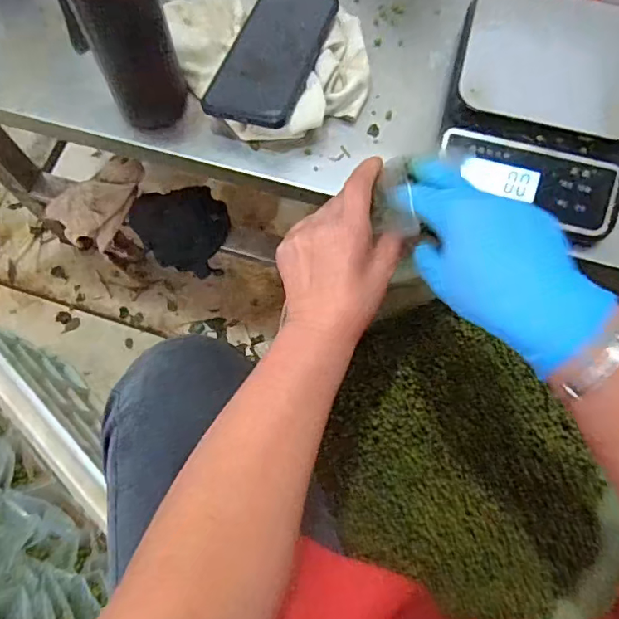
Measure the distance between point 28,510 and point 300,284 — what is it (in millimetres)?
365

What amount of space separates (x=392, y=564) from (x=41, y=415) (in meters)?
0.381

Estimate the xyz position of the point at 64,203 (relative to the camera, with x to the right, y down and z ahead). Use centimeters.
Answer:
(-33.0, -14.2, 70.4)

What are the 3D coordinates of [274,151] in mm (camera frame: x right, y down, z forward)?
(-32, -143, 471)

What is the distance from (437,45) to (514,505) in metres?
0.457

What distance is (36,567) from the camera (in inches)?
20.27

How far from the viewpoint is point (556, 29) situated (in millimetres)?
440

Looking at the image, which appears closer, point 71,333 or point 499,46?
point 499,46

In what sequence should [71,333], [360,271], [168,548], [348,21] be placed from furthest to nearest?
[71,333], [348,21], [360,271], [168,548]

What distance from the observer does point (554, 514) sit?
20.95 inches

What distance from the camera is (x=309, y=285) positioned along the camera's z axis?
0.377 m

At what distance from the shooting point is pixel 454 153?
43.4cm

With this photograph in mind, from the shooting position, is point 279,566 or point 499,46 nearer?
point 279,566

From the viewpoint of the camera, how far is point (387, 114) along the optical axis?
478 millimetres

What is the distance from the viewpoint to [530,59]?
17.13 inches

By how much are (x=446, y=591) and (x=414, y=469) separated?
0.360 ft

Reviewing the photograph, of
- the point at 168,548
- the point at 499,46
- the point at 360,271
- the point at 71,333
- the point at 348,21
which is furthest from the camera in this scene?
the point at 71,333

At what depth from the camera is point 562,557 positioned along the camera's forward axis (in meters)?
0.522

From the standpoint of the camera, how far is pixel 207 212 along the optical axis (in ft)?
2.307

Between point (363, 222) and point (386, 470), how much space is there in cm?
28.6

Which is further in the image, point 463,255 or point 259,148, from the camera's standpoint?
point 259,148

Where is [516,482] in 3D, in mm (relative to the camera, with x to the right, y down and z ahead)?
(207, 172, 544)

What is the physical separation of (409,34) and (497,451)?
427 mm
